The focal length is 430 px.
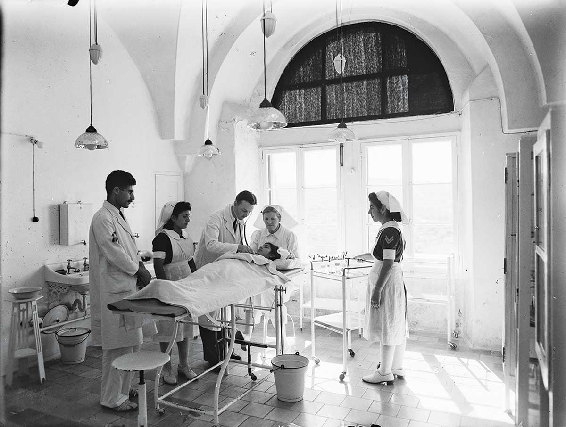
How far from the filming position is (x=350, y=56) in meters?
6.66

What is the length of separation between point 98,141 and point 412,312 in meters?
4.73

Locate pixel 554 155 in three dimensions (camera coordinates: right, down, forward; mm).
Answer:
(1186, -252, 1878)

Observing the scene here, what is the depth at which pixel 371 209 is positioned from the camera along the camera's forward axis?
4258 mm

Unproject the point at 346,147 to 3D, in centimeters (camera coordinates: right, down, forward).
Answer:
(98, -101, 662)

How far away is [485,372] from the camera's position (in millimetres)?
4625

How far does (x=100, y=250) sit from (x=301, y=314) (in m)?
3.27

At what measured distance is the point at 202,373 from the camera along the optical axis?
4473mm

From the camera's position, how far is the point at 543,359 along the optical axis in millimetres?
2176

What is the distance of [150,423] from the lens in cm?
354

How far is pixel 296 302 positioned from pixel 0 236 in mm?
4233

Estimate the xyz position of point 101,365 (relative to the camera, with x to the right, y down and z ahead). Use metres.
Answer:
(-2.08, 1.74, 4.91)

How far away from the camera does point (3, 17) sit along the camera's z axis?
3184mm

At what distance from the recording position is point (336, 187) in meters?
6.72

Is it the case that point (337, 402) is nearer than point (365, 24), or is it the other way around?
point (337, 402)

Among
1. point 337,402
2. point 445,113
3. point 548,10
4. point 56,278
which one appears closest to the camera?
point 548,10

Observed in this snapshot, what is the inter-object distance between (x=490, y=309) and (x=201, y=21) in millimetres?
5280

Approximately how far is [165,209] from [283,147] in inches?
124

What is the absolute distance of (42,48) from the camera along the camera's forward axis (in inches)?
193

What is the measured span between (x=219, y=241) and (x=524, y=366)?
3055 millimetres

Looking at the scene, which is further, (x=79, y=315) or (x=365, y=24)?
(x=365, y=24)

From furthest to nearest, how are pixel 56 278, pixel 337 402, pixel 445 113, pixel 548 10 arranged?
pixel 445 113
pixel 56 278
pixel 337 402
pixel 548 10

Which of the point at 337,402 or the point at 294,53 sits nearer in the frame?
the point at 337,402
